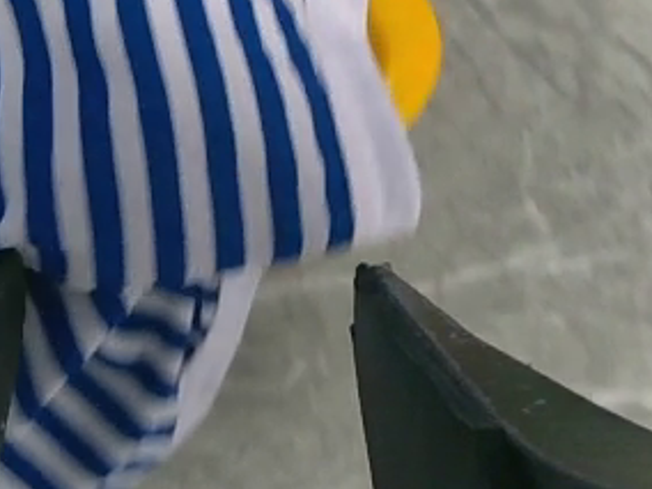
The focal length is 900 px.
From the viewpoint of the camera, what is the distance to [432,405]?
9.8 cm

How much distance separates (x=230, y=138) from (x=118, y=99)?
0.065 ft

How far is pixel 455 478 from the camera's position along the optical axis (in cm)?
8.9

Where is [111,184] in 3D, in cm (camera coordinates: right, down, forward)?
(-3.6, -1.0, 14.7)

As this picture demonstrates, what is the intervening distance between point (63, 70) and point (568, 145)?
0.167 meters

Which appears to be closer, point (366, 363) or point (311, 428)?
point (366, 363)

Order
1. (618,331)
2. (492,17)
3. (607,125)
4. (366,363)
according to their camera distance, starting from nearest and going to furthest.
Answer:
(366,363) < (492,17) < (607,125) < (618,331)

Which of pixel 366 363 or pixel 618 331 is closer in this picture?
pixel 366 363

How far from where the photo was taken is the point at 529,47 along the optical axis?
10.01 inches

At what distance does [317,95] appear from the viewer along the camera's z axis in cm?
15.0

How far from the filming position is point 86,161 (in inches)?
5.75

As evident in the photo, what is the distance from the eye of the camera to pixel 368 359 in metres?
0.140

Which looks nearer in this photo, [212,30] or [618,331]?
[212,30]

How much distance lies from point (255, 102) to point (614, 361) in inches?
7.44

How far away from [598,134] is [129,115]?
0.167 meters

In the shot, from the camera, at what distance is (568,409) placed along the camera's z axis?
0.300ft

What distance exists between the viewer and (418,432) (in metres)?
0.104

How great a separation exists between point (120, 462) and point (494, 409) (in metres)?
0.107

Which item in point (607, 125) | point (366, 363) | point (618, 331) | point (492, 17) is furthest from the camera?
point (618, 331)

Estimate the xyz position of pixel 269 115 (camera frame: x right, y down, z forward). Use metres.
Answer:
(-0.009, -0.021, 0.147)

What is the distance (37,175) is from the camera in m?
0.146

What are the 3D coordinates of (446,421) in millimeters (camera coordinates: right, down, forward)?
(12, 17, 92)

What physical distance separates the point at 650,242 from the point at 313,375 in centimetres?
11.1
